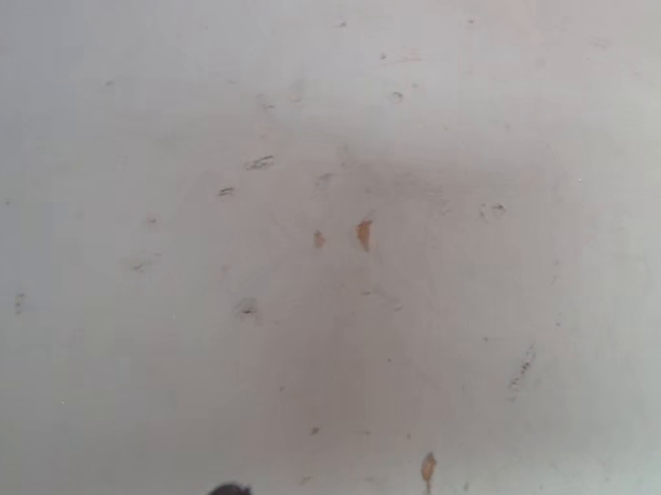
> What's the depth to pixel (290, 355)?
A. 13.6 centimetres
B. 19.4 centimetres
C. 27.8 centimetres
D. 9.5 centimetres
B. 19.4 centimetres
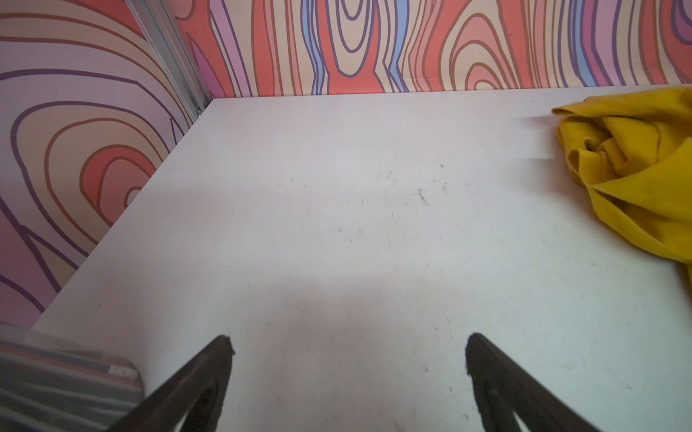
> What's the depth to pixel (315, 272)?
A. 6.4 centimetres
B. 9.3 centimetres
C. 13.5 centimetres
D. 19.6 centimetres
D. 19.6 centimetres
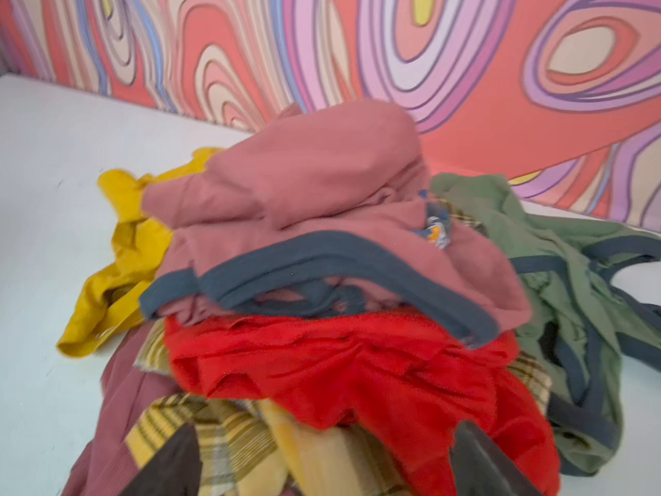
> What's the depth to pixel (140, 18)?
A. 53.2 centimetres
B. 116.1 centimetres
A. 53.2 centimetres
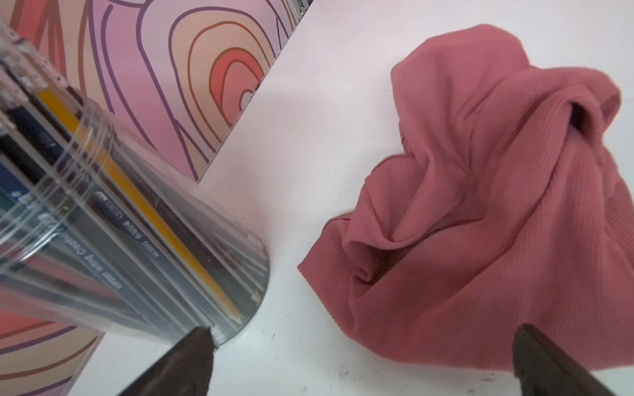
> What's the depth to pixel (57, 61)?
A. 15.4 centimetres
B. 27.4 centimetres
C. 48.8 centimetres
B. 27.4 centimetres
